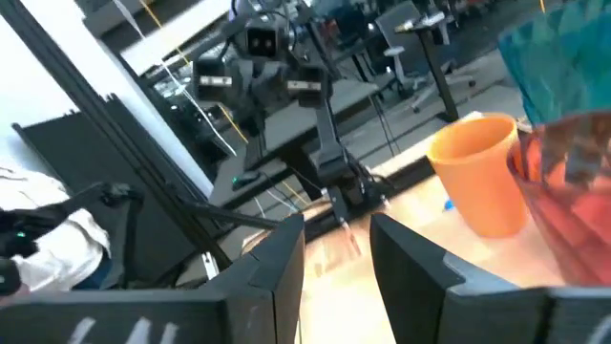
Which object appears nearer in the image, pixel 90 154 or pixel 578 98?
pixel 578 98

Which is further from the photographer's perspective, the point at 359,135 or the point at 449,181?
the point at 359,135

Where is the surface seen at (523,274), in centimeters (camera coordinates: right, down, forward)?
(18.3, 8.9, 26.4)

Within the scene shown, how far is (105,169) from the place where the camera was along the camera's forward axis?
2.711 m

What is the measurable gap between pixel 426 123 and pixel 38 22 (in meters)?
2.914

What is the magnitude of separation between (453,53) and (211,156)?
9.604ft

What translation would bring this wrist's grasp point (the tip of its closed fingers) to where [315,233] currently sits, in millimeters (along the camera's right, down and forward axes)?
(-2, 129, 632)

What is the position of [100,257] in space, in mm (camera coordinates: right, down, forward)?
(-856, 347, 1242)

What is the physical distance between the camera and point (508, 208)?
282 millimetres

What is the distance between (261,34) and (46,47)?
1.383 feet

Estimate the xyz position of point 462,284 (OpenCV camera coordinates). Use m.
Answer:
(0.029, 0.022, 0.060)

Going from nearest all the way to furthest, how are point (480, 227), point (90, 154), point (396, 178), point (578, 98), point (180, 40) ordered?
point (578, 98)
point (480, 227)
point (396, 178)
point (90, 154)
point (180, 40)

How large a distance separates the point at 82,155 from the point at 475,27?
4230 millimetres

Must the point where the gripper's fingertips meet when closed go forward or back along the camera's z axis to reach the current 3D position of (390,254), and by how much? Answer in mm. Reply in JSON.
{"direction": "back", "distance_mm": 25}

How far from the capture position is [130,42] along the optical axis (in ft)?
10.738

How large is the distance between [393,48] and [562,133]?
10.485ft

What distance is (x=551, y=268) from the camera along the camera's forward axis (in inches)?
10.09

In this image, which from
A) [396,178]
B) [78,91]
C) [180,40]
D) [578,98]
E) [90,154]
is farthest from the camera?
[180,40]

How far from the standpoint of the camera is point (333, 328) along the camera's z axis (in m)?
0.319

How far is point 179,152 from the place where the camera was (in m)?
3.547

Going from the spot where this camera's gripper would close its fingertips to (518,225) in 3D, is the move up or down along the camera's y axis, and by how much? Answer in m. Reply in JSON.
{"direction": "down", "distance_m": 0.033}

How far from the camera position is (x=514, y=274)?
26.9 centimetres

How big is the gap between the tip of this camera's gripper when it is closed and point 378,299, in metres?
0.249

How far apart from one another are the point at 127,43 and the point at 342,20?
93.03 inches

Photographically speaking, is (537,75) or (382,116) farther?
(382,116)

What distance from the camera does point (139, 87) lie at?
345.7 cm

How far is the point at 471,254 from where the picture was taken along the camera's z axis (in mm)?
311
